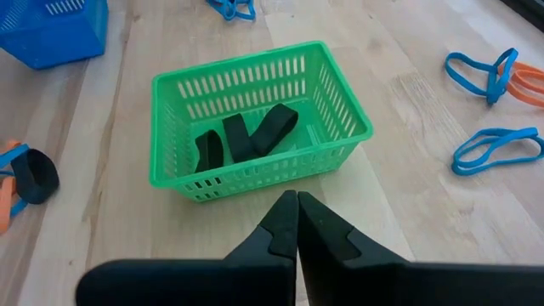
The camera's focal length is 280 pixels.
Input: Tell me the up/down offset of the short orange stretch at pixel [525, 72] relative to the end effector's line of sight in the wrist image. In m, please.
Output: Up by 0.037 meters
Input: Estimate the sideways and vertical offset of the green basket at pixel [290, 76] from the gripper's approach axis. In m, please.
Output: Right by 0.004 meters, then up by 0.034 meters
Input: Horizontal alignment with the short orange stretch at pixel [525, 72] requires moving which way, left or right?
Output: Right
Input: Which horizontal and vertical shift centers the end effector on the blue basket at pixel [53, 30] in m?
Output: Left by 0.258 meters, then up by 0.079 meters
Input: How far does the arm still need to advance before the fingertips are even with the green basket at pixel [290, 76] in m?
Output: 0.170 meters
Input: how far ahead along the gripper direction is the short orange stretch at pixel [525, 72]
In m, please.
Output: 0.186 meters
